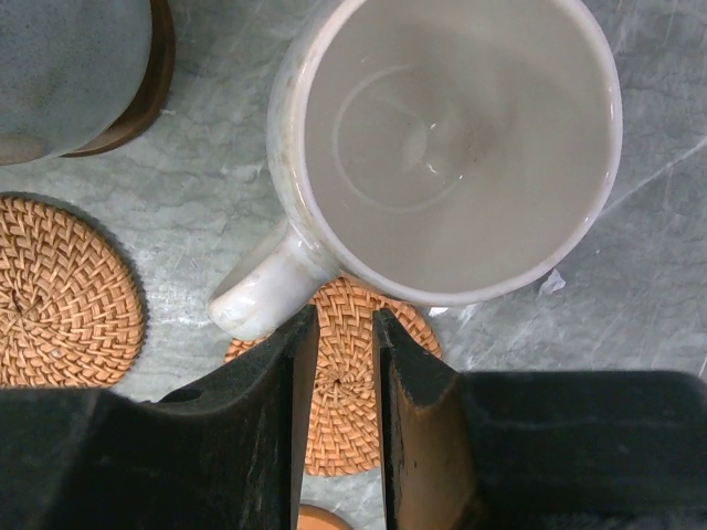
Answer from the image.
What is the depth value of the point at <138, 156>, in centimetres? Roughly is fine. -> The camera is 18 cm from the point at <138, 156>.
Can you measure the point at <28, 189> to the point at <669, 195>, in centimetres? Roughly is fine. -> Best guess: 29 cm.
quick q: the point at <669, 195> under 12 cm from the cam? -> Nope
